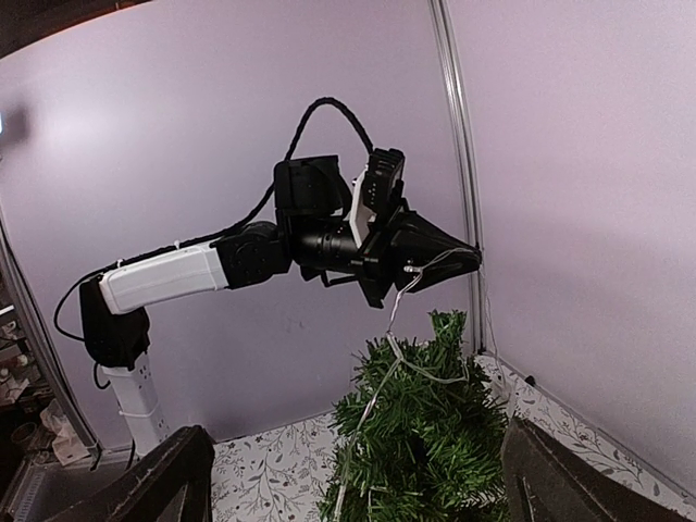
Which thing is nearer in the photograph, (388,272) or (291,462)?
(388,272)

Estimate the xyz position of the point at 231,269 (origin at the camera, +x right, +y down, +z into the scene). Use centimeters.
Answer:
(-12.7, 1.1, 38.6)

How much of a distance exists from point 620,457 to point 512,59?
0.743 metres

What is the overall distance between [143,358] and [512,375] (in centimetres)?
75.2

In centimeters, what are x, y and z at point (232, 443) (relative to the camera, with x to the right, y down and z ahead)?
(-25.7, 40.4, 71.9)

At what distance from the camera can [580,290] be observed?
1.893ft

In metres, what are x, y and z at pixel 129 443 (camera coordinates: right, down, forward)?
(-0.537, 0.451, 0.721)

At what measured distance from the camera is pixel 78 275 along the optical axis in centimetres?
61.3

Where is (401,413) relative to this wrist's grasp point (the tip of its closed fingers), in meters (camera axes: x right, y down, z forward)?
(0.037, 0.061, 0.160)

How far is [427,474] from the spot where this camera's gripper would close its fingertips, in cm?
20.9

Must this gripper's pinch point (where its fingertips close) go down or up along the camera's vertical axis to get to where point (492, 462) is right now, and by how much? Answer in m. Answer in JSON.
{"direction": "down", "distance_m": 0.105}

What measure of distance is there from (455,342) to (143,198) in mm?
611

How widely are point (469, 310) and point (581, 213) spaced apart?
441mm

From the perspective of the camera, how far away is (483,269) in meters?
0.863

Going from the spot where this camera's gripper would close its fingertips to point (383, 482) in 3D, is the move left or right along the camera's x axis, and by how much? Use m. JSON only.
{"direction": "right", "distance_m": 0.024}

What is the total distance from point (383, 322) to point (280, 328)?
238 mm

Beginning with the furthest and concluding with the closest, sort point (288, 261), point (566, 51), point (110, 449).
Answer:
1. point (110, 449)
2. point (566, 51)
3. point (288, 261)

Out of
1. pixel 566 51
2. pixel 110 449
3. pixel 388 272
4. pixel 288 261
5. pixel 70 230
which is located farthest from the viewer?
pixel 110 449

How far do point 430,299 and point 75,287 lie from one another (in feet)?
2.605

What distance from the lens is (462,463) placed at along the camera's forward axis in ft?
0.795

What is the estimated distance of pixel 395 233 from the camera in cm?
33.2

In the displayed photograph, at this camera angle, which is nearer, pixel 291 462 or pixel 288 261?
pixel 288 261

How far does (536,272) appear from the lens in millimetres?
684

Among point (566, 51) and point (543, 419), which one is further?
point (543, 419)

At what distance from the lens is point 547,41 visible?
47.9 centimetres

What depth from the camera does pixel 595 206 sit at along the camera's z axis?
1.652ft

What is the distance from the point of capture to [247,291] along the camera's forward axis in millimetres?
734
